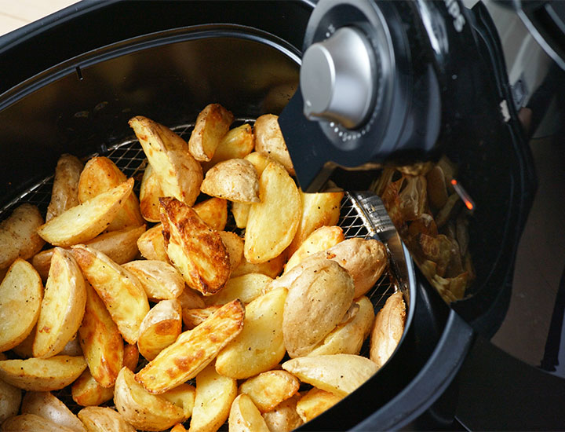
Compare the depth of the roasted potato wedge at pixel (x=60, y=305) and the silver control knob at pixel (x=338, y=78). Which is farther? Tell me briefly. The roasted potato wedge is the farther one.
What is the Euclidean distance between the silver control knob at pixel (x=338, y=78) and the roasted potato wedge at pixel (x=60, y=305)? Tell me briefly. It's about 24.1cm.
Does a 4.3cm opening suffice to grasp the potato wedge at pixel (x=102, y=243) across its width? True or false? True.
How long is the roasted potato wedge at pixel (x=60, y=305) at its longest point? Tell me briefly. Estimated 6.3cm.
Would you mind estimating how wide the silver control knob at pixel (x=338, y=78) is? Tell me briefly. Around 4.1cm, I'd say.
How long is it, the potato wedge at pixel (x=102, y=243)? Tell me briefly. I'd guess 7.6cm.
